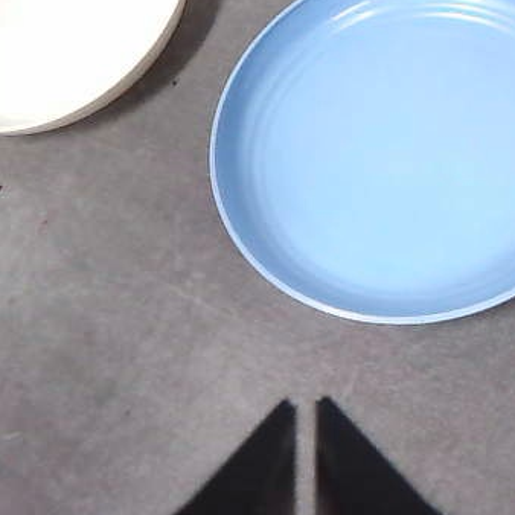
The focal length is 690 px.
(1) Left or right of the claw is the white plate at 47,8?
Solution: left
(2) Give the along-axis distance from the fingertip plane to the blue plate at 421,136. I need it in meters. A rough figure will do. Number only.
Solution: 0.24
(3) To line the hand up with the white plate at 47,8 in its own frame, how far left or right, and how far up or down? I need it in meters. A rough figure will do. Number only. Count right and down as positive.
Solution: (-0.16, -0.06)
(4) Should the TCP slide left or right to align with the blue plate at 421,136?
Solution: right
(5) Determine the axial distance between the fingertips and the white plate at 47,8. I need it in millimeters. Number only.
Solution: 370
